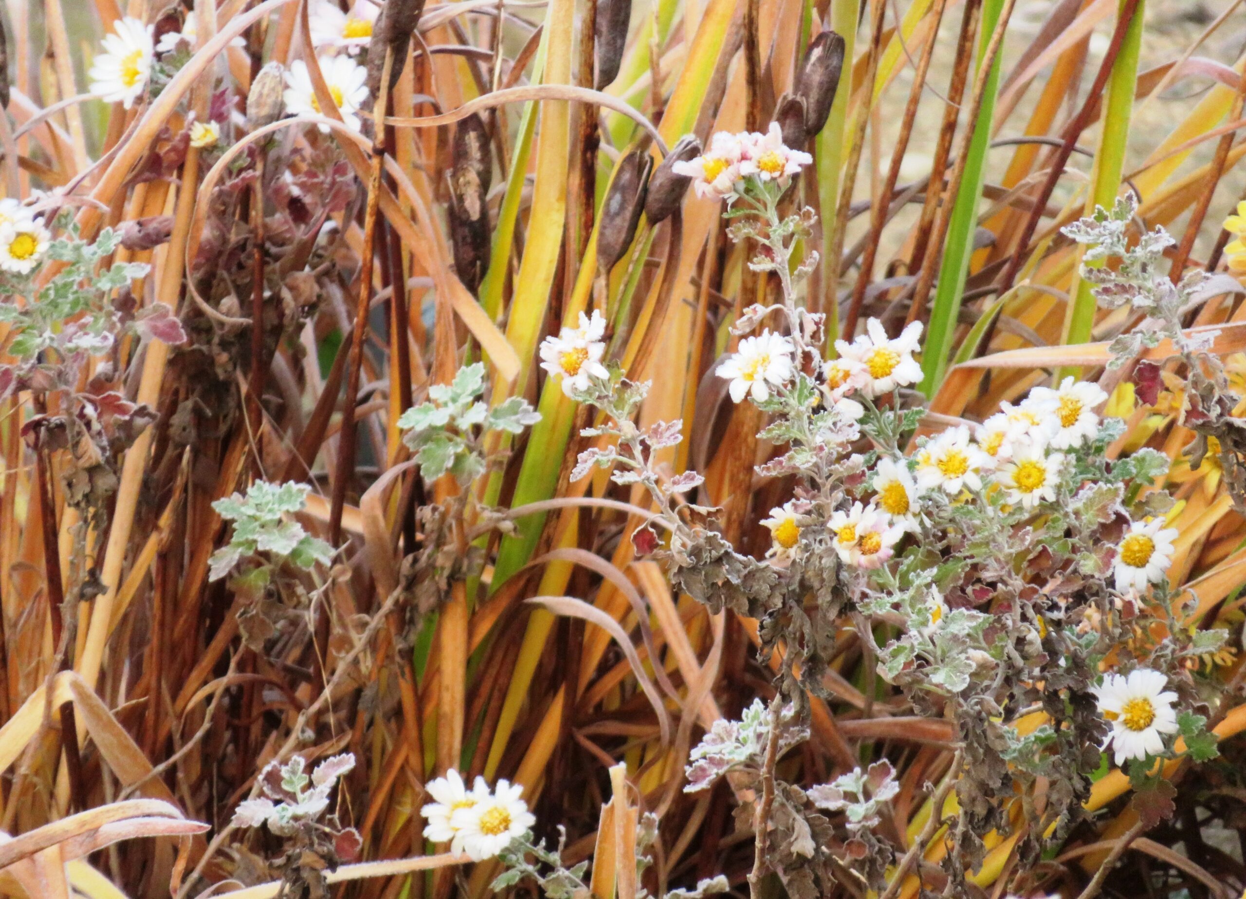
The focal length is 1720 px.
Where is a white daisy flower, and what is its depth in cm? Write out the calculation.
Location: (1138, 712)
Edges: (1134, 671), (1142, 757)
Apparent size = √((1142 - 1134)² + (757 - 671)²) = 86 px
Physical size ≈ 3.7 cm
Depth = focal length · physical size / apparent size = 1720 · 3.7 / 86 = 74.0 cm
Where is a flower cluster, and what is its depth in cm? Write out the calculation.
Location: (743, 163)
Edges: (675, 174), (808, 154)
Apparent size = √((808 - 675)² + (174 - 154)²) = 134 px
Physical size ≈ 5.7 cm
Depth = focal length · physical size / apparent size = 1720 · 5.7 / 134 = 73.2 cm
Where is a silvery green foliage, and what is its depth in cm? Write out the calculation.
Location: (460, 425)
Edges: (414, 452), (519, 397)
Apparent size = √((519 - 414)² + (452 - 397)²) = 119 px
Physical size ≈ 5.3 cm
Depth = focal length · physical size / apparent size = 1720 · 5.3 / 119 = 76.6 cm
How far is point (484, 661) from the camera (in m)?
0.90
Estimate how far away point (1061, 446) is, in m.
0.69
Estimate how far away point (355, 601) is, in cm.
92.3
